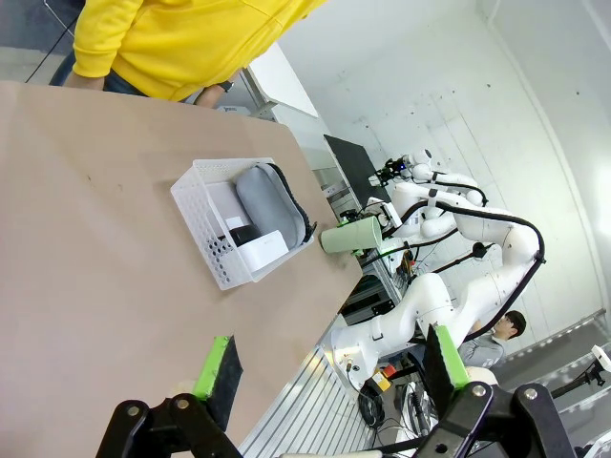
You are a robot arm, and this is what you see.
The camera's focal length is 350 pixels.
> If this photo were placed immediately to the right of another photo, would the basket located at 204,195 be closer to the join than to this photo's outer edge?
yes
> Does moving the basket located at 204,195 to the image centre require increasing its x-coordinate?
yes
